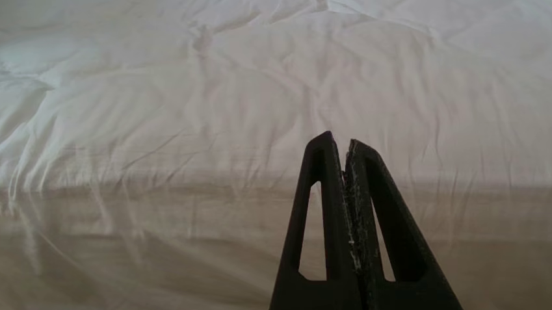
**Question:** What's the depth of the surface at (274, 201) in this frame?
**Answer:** 40.2 centimetres.

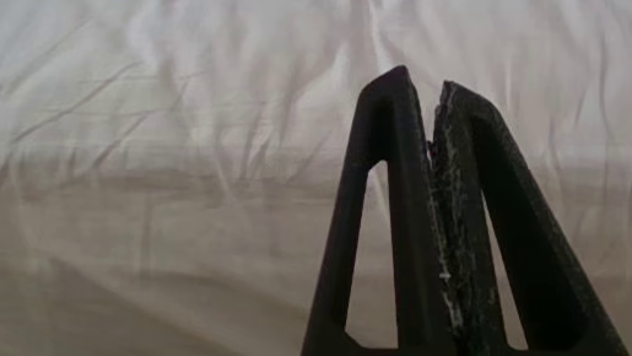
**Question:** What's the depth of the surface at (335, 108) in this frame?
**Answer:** 41.7 centimetres.

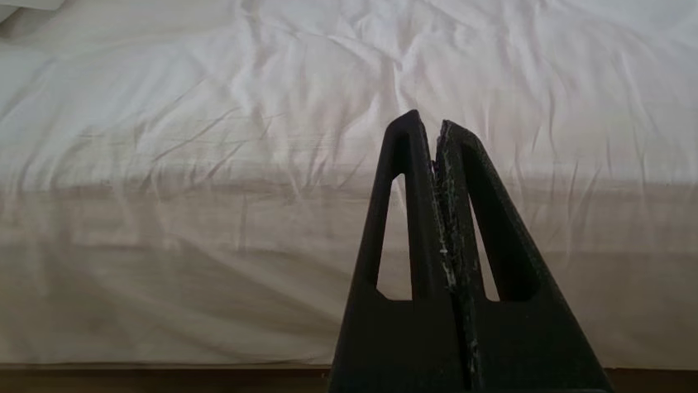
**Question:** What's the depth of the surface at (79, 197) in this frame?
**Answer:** 45.4 centimetres.

